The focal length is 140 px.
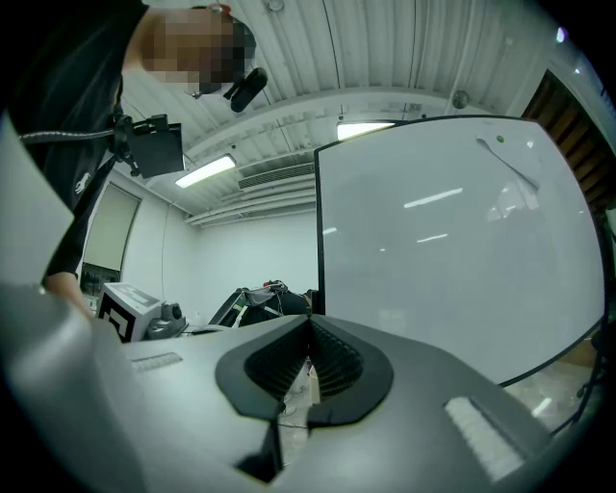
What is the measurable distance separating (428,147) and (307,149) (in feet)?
4.79

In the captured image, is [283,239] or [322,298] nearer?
[322,298]

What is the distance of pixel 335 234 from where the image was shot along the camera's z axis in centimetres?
43.5

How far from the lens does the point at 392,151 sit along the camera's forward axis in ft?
1.32

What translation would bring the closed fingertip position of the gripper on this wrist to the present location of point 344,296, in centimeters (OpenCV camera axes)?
(10.2, 8.8, 27.6)

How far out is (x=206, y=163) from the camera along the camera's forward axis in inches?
57.75

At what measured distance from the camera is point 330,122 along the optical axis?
4.319ft

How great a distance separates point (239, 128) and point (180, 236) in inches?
109.65

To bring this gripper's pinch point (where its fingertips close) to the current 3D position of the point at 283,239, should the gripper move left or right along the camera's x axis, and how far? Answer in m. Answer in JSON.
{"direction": "left", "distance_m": 0.460}

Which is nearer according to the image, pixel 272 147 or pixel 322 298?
pixel 322 298

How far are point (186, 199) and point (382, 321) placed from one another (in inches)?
140.65

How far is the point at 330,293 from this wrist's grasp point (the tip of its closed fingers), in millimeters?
312

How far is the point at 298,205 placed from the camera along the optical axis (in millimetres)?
2539

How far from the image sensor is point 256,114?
1090mm

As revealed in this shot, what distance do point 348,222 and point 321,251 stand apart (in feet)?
0.39

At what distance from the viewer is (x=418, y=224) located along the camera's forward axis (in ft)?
1.09

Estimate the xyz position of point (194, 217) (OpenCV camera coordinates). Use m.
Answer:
(-2.453, -0.598, 2.610)

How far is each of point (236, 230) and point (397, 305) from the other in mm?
3083

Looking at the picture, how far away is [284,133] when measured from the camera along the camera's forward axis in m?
1.44

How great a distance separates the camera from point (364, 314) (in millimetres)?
348

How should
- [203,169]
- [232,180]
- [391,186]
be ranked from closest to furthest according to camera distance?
[391,186] → [203,169] → [232,180]

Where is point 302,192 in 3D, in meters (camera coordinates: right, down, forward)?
(-0.102, -0.780, 2.064)

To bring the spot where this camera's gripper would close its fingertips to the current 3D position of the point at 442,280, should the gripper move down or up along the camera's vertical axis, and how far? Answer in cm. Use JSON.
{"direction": "down", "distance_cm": 3.4}

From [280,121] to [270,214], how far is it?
1591mm

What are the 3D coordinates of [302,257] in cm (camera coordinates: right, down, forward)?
(-11.6, 21.1, 242.5)

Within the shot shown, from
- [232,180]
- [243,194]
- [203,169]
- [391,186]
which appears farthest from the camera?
[243,194]

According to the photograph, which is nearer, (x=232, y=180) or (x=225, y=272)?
(x=232, y=180)
